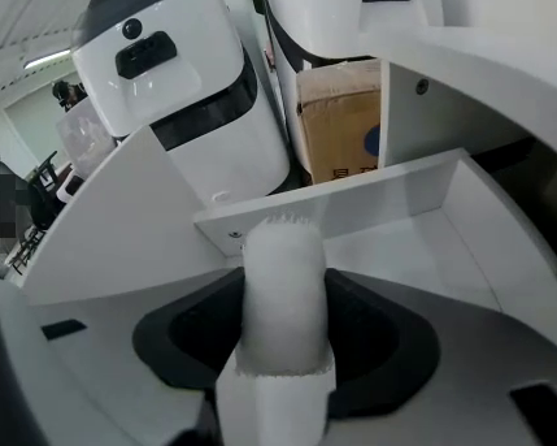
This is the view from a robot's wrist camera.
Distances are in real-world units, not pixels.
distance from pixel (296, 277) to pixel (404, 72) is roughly 168 mm
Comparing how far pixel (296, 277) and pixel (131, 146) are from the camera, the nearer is pixel (296, 277).
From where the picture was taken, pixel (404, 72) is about 108 mm away.
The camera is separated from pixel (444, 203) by 196 mm.
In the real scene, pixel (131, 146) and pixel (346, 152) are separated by 291 mm, point to point.
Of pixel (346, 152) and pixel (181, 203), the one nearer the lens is pixel (181, 203).
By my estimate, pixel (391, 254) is 205 mm from the camera.
